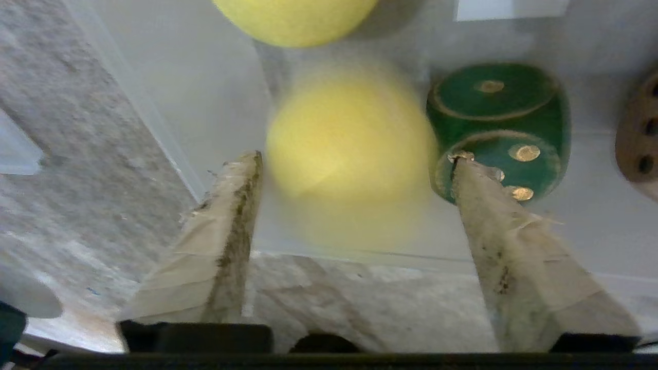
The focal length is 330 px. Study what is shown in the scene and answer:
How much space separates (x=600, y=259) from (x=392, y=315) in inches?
7.68

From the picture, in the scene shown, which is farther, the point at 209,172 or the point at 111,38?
the point at 209,172

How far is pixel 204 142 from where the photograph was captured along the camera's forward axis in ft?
0.781

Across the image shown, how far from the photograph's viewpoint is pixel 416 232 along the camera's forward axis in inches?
9.76

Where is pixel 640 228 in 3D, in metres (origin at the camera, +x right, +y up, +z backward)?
(0.186, -0.025, -0.195)

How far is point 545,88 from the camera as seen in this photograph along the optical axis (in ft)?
0.442

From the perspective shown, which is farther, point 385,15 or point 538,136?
point 385,15

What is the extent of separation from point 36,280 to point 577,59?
83.5 cm

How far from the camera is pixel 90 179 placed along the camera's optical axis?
1.027ft

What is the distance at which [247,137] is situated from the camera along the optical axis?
22.5 cm

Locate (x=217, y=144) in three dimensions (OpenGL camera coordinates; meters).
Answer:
(-0.080, 0.031, -0.236)

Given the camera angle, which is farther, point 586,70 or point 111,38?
point 111,38

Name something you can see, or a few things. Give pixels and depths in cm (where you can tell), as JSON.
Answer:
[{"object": "tan dotted die", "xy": [638, 133], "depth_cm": 13.7}, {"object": "blurred fuzzy yellow-green tennis ball", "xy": [350, 149]}]

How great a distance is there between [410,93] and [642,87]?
3.79 inches

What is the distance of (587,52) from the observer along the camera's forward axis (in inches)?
5.49

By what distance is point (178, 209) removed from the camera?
311 mm

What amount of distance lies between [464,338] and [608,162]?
9.49 inches

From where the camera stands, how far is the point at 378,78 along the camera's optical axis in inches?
6.71
